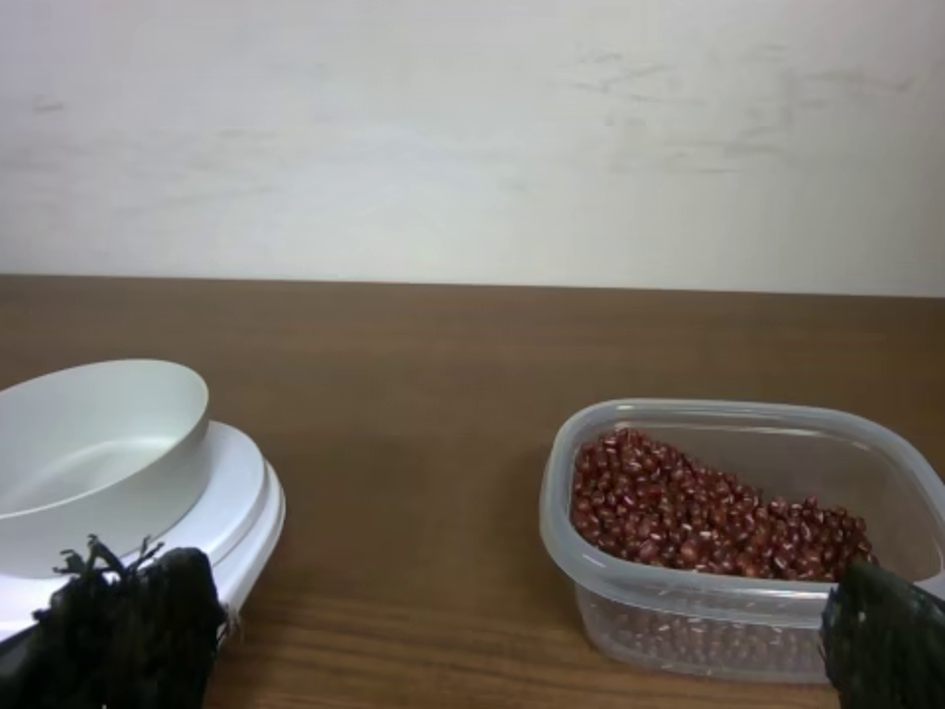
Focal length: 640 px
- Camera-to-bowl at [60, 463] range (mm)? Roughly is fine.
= 329
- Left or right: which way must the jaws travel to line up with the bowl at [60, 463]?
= left
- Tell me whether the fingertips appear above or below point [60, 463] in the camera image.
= below
